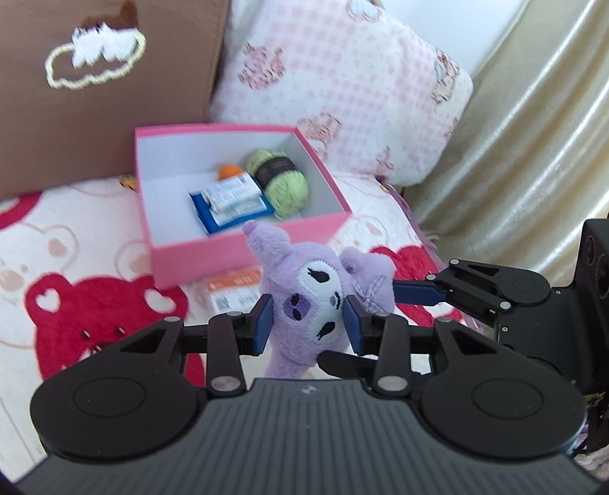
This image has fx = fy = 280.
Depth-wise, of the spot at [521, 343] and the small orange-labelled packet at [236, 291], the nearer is the spot at [521, 343].
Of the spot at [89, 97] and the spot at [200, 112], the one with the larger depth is the spot at [200, 112].
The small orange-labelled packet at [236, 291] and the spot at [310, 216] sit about 19.9 centimetres from each other.
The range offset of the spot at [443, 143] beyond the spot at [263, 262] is 54.9 centimetres.
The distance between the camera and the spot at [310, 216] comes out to 49.6 centimetres.
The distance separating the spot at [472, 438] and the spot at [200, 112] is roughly 47.7 centimetres.
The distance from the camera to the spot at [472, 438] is 3.8 centimetres.
